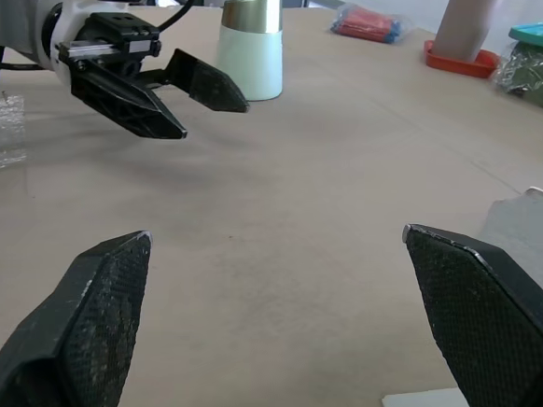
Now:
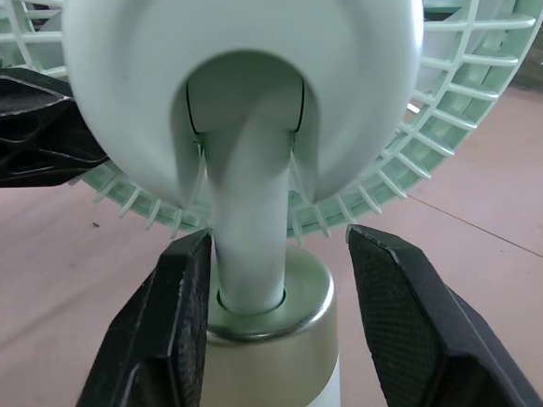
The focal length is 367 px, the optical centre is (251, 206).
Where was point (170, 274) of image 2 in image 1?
on the gripper
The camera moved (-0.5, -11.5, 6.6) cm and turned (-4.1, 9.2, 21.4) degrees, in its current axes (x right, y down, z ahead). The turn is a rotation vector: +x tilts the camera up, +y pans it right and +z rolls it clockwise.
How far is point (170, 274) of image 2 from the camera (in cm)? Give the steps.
Same point in image 1: it moves with the camera, so can't triangulate
Depth ~ 6.9 cm
